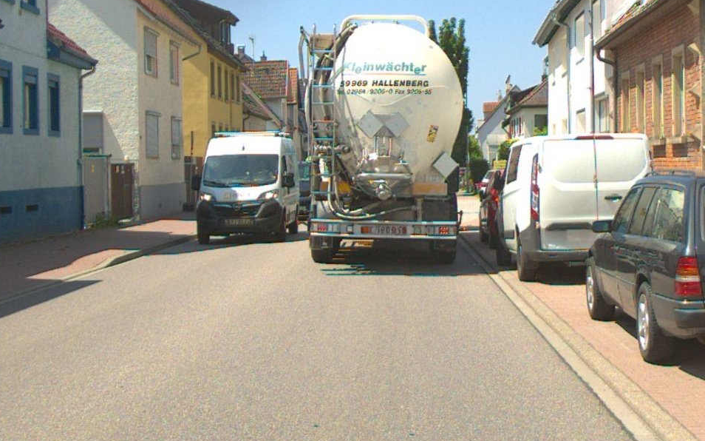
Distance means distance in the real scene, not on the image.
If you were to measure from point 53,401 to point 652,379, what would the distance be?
4.22m

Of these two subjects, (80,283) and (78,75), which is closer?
(80,283)

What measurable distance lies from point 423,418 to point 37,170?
22.3 m

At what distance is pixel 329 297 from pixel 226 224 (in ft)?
43.6

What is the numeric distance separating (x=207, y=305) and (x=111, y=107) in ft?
88.5

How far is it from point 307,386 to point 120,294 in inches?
312

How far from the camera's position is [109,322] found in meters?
12.8

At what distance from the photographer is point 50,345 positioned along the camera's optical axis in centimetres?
1126

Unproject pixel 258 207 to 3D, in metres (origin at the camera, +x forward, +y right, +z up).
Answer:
(28.14, -2.20, 0.29)

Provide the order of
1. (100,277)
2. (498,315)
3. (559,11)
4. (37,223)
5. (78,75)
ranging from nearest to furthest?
(498,315) < (100,277) < (37,223) < (78,75) < (559,11)

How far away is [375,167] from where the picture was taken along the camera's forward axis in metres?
18.0

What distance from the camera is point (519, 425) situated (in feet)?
24.3

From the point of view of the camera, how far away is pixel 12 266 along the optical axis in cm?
2077

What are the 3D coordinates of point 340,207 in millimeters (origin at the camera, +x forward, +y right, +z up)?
(18316, -185, 195)

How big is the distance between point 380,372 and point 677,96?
51.8 ft

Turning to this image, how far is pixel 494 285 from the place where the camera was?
16577mm

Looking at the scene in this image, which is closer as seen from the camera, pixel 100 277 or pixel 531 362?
pixel 531 362

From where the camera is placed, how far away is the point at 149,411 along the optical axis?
25.7 ft

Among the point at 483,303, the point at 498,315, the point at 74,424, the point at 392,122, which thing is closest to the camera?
the point at 74,424

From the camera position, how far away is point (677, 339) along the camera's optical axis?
9.24m

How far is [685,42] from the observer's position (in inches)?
878

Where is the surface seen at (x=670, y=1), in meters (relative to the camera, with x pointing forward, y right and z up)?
(21.94, 5.96, 3.91)

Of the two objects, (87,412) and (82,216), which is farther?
(82,216)
